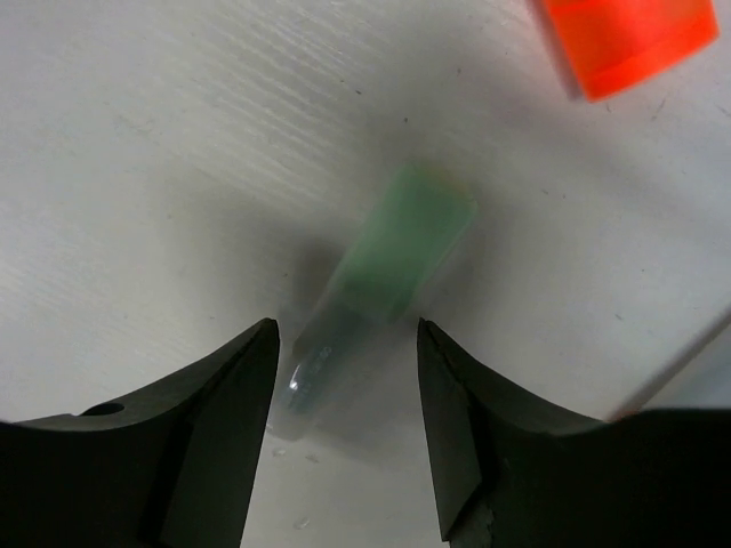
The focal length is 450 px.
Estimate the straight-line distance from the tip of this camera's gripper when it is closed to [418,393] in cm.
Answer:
4.0

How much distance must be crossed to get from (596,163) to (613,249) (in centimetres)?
2.7

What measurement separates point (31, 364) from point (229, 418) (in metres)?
0.15

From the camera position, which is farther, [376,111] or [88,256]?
[88,256]

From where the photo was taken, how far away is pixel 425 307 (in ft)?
0.48

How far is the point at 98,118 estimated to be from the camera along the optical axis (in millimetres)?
129

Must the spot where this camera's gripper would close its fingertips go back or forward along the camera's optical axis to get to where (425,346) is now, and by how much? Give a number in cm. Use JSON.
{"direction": "back", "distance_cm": 2.0}

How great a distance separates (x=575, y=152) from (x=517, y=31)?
34mm

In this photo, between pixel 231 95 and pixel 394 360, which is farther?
pixel 394 360

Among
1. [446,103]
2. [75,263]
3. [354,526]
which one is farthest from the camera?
[354,526]

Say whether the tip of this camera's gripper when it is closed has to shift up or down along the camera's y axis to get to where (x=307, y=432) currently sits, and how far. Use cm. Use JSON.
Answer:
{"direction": "down", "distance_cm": 4.7}

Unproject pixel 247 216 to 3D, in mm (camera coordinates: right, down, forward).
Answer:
(-37, -20, 139)

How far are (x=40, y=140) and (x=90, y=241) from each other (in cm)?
3.4

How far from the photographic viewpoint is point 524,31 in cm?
10.4

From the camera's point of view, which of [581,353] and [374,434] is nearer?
[581,353]

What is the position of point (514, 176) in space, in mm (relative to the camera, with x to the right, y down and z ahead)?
(40, -28, 121)

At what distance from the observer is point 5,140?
0.448 ft

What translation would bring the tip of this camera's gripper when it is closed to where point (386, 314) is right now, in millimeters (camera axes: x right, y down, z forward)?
(13, -6, -7)

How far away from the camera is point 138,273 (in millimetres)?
156

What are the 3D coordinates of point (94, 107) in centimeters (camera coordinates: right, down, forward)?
(-7.8, -5.0, 12.7)

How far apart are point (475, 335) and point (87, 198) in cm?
13.4

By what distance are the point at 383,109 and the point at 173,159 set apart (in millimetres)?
64

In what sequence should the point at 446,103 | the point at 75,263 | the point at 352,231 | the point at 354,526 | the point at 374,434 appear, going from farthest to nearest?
1. the point at 354,526
2. the point at 374,434
3. the point at 75,263
4. the point at 352,231
5. the point at 446,103

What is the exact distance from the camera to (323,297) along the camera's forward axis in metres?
0.15

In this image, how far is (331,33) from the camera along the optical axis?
110mm

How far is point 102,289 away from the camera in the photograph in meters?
0.16

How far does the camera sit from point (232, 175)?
0.434 ft
